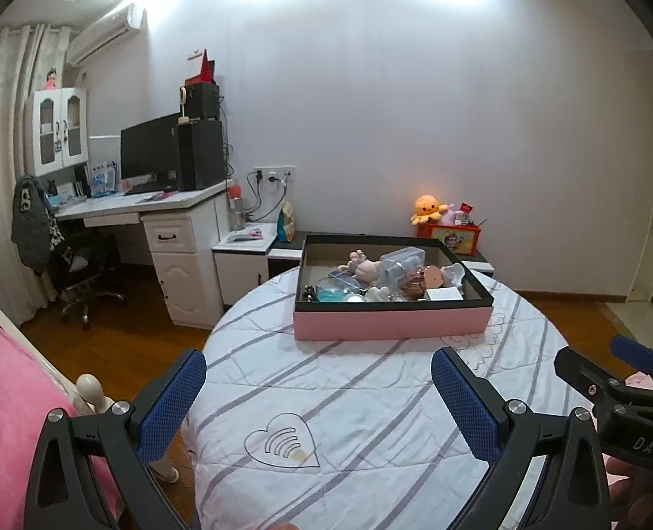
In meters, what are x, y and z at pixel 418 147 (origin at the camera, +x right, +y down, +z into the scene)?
(0.522, -0.659, 1.368)

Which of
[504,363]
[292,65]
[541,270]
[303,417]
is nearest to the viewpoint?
[303,417]

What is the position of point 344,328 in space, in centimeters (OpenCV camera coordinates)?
(2.3, 8.1, 33.9)

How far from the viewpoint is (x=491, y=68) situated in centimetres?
107.4

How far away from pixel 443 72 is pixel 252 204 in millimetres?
1398

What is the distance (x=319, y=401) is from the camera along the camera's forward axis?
0.256m

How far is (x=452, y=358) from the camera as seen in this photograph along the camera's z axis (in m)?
0.094

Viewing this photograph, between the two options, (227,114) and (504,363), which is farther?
(227,114)

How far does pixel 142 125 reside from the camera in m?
1.257

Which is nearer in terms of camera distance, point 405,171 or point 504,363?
point 504,363

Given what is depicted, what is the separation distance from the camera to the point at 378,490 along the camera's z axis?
16.4cm

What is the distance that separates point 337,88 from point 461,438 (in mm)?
1561

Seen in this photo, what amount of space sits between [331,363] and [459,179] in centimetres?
149.0

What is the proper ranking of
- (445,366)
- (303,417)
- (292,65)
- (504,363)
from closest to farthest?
(445,366)
(303,417)
(504,363)
(292,65)

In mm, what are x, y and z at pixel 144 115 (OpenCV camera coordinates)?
(-1256, -1061, 1370)

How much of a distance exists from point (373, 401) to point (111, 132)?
238.2cm

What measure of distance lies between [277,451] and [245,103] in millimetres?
1644

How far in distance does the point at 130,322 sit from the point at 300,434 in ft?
5.548

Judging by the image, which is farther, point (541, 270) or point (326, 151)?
point (541, 270)

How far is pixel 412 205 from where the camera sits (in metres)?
1.513

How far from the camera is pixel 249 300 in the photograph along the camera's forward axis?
42.3cm

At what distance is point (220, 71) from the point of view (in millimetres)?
1242

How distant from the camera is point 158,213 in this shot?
108.8 cm
